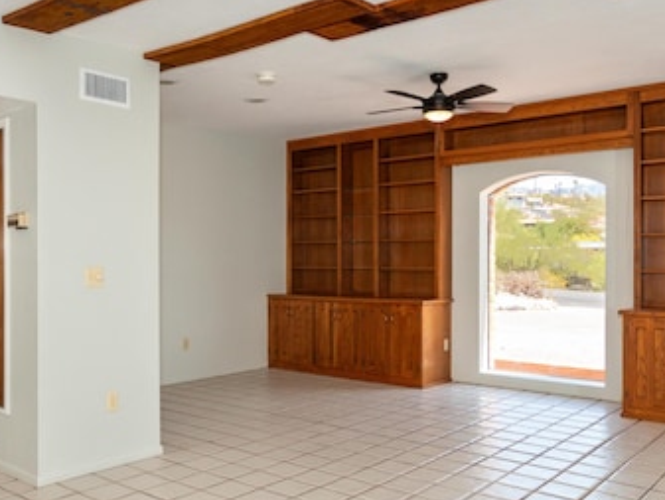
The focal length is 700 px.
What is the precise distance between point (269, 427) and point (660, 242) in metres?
3.75

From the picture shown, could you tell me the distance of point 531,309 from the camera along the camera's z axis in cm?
726

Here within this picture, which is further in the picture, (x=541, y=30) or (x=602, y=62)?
(x=602, y=62)

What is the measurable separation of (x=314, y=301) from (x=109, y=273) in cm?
382

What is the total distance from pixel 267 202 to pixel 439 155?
2166 mm

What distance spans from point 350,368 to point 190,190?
2.60 meters

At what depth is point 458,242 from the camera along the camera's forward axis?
7.54m

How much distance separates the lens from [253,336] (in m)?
8.25

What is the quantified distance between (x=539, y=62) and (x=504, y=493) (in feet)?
9.81

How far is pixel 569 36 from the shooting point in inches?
179

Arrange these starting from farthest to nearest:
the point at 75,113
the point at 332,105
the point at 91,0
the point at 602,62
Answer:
1. the point at 332,105
2. the point at 602,62
3. the point at 75,113
4. the point at 91,0

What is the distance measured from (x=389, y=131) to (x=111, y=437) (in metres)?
4.62

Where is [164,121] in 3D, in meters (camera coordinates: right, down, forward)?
(-1.73, -1.31, 7.13)

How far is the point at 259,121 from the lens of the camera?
7.25 m

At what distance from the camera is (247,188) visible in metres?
8.13

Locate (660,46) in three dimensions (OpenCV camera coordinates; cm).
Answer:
(217, -135, 484)

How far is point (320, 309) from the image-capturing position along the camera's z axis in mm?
7949

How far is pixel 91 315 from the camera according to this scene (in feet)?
14.1

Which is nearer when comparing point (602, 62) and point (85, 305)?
point (85, 305)

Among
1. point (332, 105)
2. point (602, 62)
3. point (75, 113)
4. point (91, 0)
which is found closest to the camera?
point (91, 0)

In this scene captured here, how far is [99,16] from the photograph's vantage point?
385 centimetres

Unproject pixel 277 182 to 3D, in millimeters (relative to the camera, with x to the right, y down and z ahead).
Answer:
(-685, -817, 8564)

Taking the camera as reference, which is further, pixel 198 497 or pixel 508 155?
pixel 508 155
